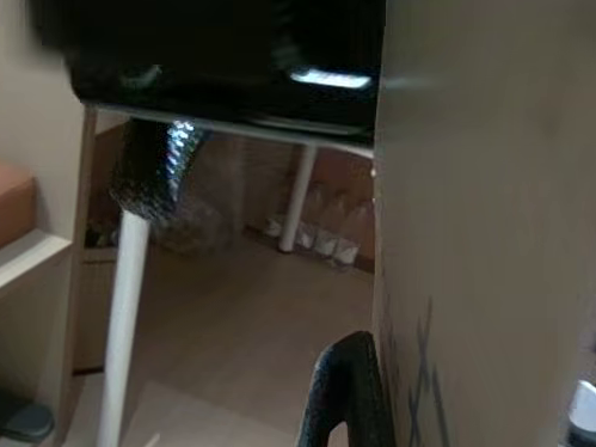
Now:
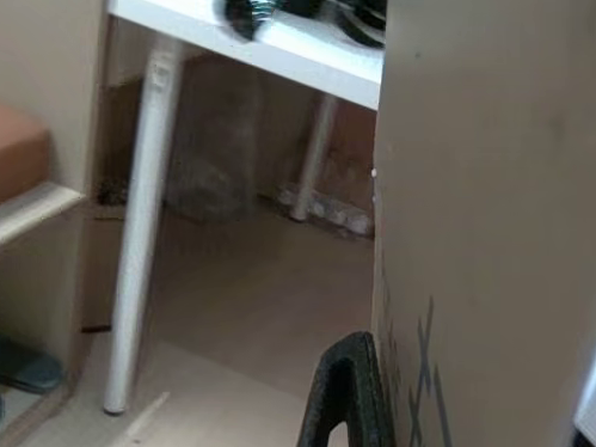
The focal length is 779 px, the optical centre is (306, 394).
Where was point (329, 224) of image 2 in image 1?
[317, 254]
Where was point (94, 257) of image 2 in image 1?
[84, 301]
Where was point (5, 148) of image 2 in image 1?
out of view
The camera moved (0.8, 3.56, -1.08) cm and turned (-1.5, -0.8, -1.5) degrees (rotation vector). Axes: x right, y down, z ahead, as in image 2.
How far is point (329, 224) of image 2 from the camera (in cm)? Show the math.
Match in image 1: (317, 254)
Lens distortion: small
With the camera's turn undone = (317, 254) rotated by (1.5, 0.8, 1.5) degrees = (332, 233)
Disparity in y = 233 - 224 = 9 px, too small to triangulate
Estimated depth ≈ 233.6 cm
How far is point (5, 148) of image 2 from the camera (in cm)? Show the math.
Match in image 1: out of view, so can't triangulate
Estimated depth ≈ 104.9 cm
